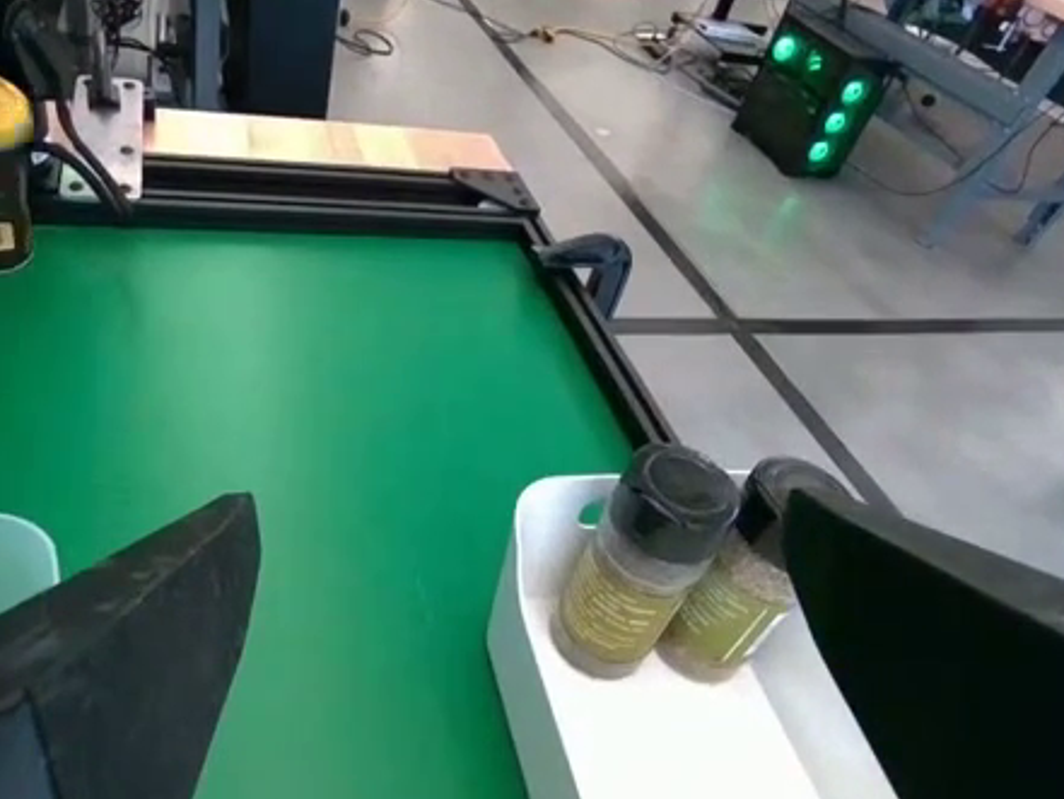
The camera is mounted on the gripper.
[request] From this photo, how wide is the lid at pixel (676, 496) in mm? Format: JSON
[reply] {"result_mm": 41}
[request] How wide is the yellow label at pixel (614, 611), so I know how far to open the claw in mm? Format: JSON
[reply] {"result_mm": 41}
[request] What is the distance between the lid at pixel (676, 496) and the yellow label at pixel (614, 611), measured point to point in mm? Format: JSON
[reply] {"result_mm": 61}
